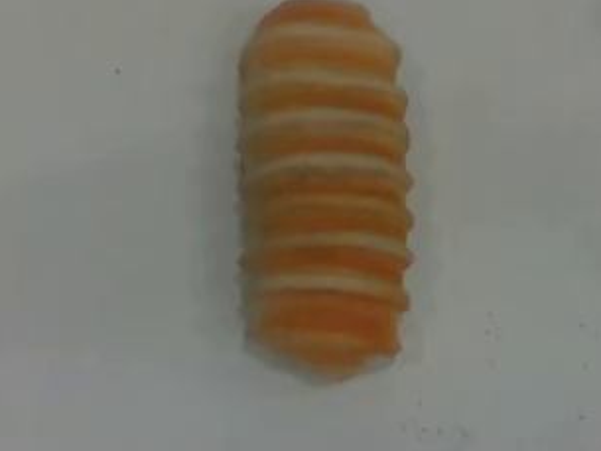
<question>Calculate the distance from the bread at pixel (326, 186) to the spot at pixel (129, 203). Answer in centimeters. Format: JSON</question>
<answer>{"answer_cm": 8.8}</answer>
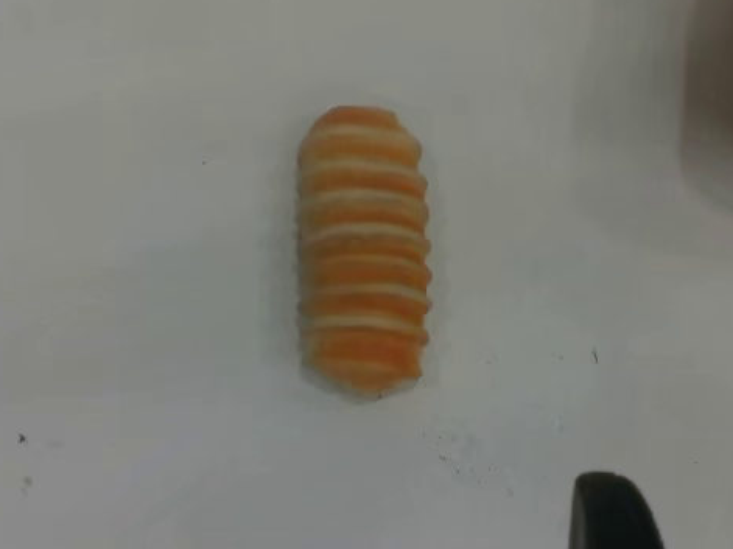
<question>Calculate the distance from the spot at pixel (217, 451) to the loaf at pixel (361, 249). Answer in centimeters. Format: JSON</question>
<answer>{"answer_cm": 11.1}</answer>
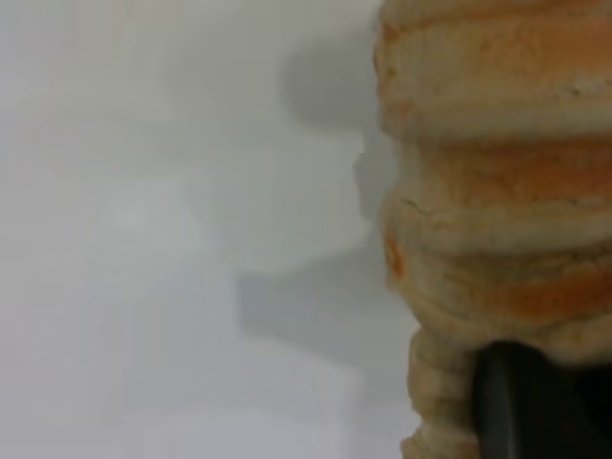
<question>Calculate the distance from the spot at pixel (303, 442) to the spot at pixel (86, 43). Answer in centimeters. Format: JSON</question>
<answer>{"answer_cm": 15.0}</answer>
